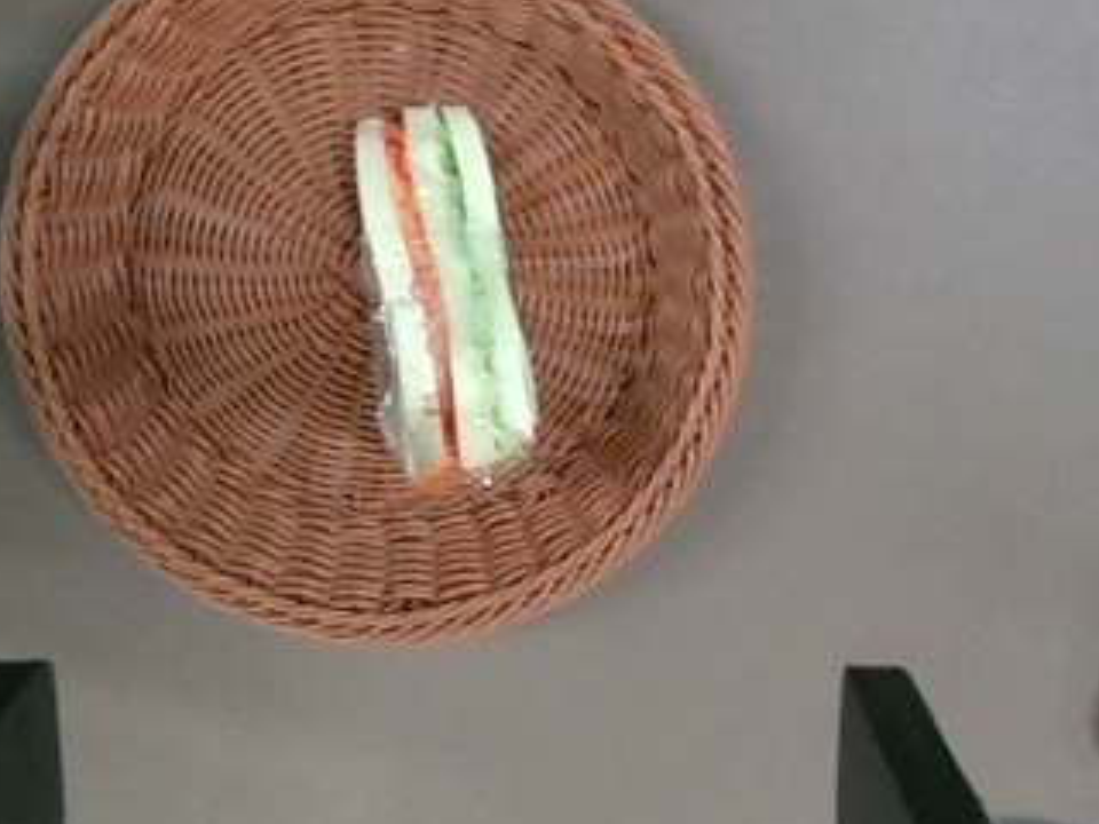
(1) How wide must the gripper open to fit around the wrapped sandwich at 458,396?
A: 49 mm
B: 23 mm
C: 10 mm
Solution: A: 49 mm
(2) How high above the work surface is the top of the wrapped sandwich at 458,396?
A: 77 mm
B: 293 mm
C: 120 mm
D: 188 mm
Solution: C: 120 mm
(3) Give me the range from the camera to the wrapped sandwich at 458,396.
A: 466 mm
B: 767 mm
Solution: A: 466 mm
